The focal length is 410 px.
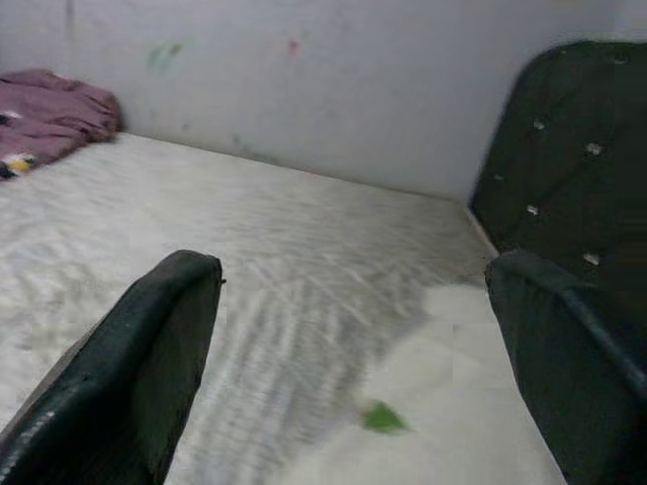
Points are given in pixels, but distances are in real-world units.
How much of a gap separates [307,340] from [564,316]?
0.601 meters

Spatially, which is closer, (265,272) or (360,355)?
(360,355)

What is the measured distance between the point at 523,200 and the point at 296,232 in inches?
21.64

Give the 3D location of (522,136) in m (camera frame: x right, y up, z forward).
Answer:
(0.512, 0.261, 1.069)

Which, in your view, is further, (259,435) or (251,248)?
(251,248)

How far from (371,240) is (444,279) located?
0.198m

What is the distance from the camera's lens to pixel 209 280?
0.298 feet

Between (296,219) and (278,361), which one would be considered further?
(296,219)

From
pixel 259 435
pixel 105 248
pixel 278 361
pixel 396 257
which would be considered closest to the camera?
pixel 259 435

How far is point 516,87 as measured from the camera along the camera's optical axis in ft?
3.845

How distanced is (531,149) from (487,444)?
852mm

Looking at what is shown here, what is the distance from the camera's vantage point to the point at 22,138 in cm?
107.2

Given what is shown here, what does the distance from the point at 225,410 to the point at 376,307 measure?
349mm

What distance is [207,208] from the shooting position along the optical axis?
0.989 metres

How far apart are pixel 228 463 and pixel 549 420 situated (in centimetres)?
45.0

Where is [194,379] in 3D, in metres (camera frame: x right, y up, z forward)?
(-0.028, -0.031, 0.089)

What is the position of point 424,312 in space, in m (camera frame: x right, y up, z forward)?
(0.144, -0.109, 0.599)

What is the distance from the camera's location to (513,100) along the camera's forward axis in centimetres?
117.5

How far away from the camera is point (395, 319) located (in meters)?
0.742

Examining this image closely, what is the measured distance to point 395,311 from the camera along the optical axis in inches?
30.09

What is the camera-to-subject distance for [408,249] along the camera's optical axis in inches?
39.61

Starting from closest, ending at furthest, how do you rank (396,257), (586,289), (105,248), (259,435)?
(586,289)
(259,435)
(105,248)
(396,257)

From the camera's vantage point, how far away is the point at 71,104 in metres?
1.239
